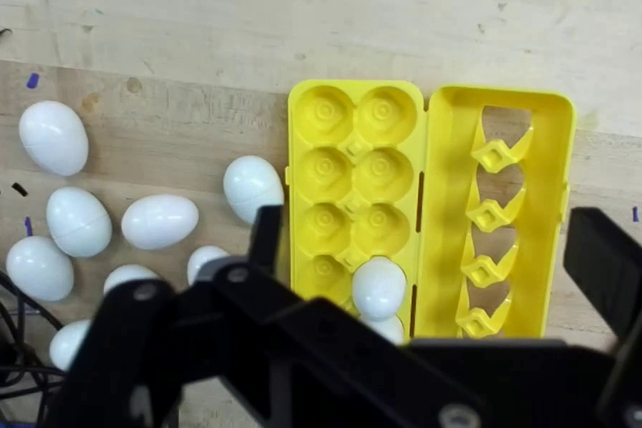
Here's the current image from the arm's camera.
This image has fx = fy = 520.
If the open yellow plastic egg holder seen at (355, 185) had to go to where the smooth white egg seen at (379, 287) is, what would the move be in the camera's left/right, up/down and forward/back directions?
1. 19 millimetres to the right, 80 millimetres down and 3 millimetres back
2. 19 millimetres to the right, 80 millimetres up and 3 millimetres back
Answer: 1
Considering the gripper fingers open to 23 millimetres, is the smooth white egg narrow enough to fit between them?
1. No
2. Yes
Answer: 1
